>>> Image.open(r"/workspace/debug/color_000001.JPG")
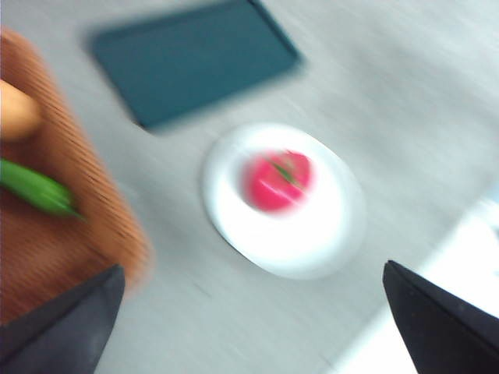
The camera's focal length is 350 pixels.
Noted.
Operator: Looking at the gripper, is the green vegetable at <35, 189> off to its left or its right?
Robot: Left
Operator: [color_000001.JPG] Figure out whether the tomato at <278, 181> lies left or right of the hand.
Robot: Right
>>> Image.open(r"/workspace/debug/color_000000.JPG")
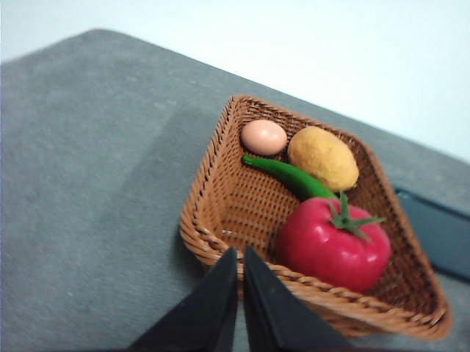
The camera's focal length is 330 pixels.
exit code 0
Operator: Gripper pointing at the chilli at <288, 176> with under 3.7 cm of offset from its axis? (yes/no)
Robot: No
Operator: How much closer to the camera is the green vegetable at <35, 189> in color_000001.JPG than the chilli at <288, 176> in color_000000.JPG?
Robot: 5.7 cm
